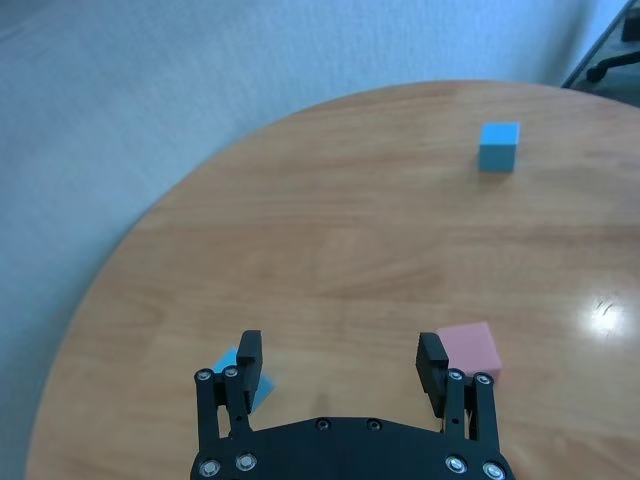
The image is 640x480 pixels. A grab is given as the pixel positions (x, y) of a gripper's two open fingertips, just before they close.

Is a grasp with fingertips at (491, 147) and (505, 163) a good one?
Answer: No

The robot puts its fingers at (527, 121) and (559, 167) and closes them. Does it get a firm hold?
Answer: No

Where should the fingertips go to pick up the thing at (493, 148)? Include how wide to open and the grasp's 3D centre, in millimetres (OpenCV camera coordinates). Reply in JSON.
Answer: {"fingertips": [[468, 154], [528, 154]], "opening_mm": 51, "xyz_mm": [166, -81, 356]}

